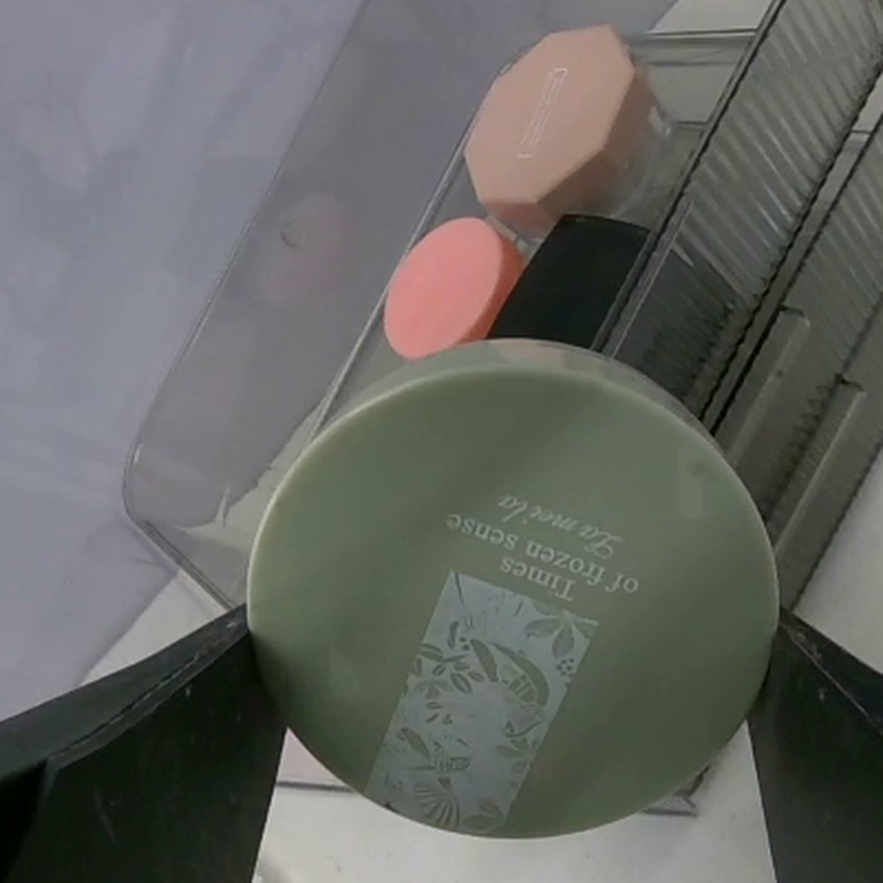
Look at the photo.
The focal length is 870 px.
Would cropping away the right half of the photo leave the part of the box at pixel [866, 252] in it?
no
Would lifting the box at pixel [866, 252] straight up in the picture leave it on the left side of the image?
no
